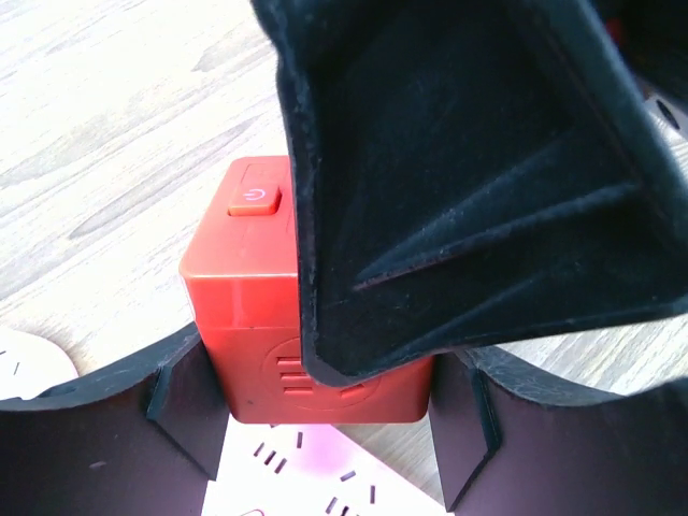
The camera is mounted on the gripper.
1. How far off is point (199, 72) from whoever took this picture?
32.6 centimetres
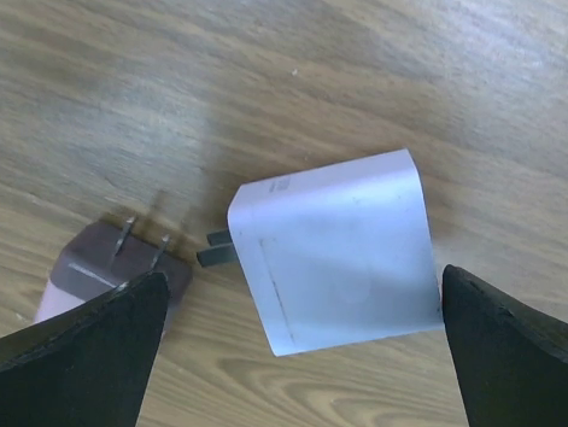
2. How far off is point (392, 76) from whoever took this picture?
14.4 centimetres
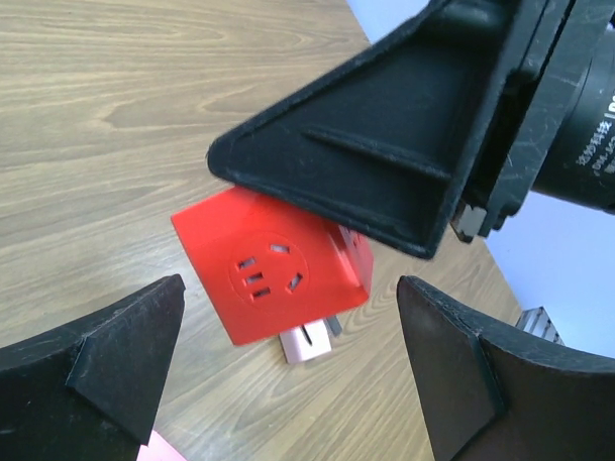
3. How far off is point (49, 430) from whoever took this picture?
7.3 centimetres
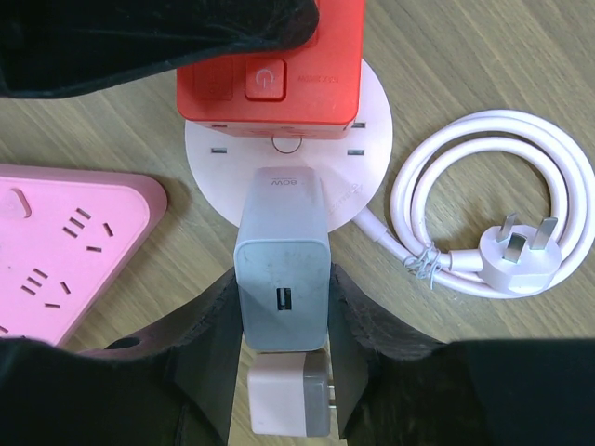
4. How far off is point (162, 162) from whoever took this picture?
21.1 centimetres
